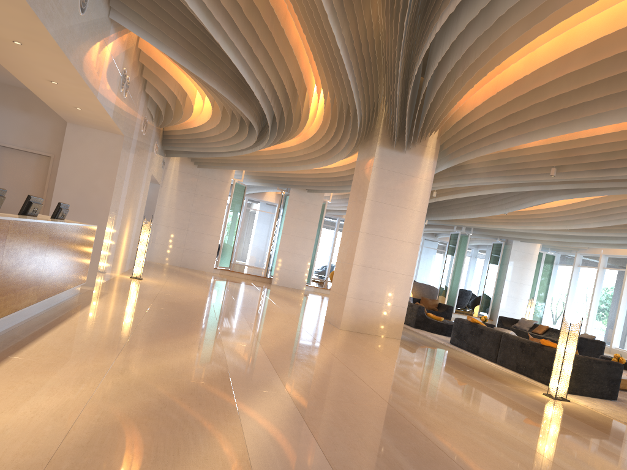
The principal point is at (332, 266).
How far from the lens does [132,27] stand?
6.67 m

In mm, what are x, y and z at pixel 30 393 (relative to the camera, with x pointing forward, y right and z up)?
(3481, -1936, -818)

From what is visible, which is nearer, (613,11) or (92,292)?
(613,11)

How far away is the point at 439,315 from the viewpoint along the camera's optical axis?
1736cm

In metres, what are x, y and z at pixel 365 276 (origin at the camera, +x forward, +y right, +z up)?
(10.27, 0.62, -0.20)

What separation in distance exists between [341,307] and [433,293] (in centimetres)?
1403

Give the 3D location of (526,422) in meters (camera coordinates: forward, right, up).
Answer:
(5.54, 1.98, -1.59)

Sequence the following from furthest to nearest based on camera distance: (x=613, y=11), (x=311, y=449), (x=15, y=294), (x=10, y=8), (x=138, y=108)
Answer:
(x=138, y=108), (x=613, y=11), (x=15, y=294), (x=10, y=8), (x=311, y=449)

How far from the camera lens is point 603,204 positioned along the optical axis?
43.0 feet

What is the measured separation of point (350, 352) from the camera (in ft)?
25.3

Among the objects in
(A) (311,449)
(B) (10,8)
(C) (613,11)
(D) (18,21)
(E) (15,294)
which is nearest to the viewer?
(A) (311,449)

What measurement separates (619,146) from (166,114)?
10.5m

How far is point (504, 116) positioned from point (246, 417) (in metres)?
5.96

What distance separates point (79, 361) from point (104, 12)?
4053 millimetres

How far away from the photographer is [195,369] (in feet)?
16.3

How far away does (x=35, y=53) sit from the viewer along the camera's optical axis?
5172mm

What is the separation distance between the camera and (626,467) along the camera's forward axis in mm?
4586

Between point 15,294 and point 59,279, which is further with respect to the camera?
point 59,279

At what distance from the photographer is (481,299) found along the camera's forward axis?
22.9 m

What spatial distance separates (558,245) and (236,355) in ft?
63.2

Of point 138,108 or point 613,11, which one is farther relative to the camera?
point 138,108

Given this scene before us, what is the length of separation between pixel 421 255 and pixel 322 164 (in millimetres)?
16396

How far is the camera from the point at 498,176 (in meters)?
11.1
